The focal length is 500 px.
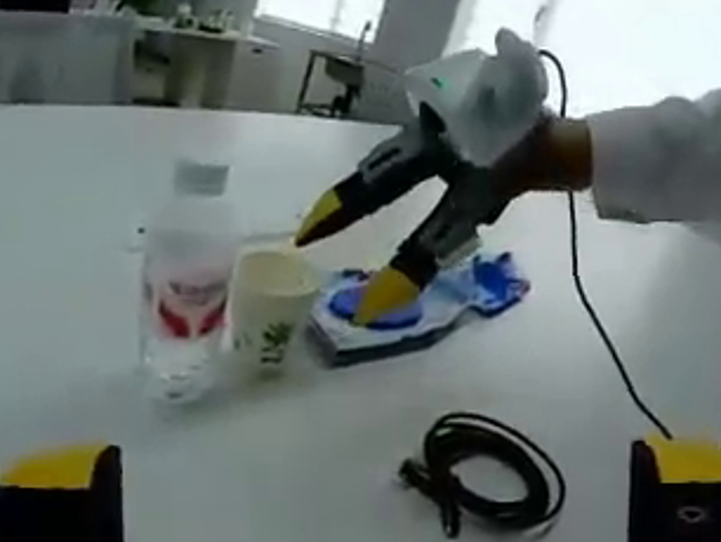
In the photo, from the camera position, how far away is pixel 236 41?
3.160m

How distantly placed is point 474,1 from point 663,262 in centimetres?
233.1

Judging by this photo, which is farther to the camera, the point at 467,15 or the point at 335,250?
the point at 467,15

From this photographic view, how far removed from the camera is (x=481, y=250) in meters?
0.772

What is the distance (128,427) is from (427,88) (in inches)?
11.48

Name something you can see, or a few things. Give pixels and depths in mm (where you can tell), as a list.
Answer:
- paper cup (274, 312): 358 mm
- blue-and-white packet (434, 312): 539 mm
- clear water bottle (187, 286)
- coiled black cable (486, 470)

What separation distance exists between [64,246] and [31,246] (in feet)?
0.123

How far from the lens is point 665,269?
3.283 ft

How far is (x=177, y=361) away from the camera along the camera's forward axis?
318mm

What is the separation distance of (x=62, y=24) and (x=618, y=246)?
56.90 inches

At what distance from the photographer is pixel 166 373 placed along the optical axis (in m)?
0.323

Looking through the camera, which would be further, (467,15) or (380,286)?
(467,15)

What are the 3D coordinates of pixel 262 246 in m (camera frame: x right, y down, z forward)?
(-0.116, -0.029, 0.583)

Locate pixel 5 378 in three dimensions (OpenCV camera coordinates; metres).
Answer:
(-0.259, 0.083, 0.289)

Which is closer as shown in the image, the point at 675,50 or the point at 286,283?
the point at 286,283

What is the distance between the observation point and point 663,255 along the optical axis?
112.1 cm

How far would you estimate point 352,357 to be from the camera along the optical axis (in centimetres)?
44.8

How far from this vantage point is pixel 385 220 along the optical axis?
775mm
